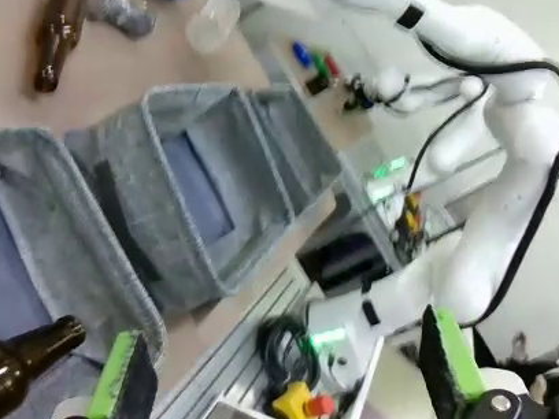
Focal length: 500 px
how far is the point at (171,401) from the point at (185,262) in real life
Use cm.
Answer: ~28.8cm
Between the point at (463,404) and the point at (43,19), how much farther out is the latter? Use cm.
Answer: ~40.5cm
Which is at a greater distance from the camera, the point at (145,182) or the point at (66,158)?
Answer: The point at (145,182)
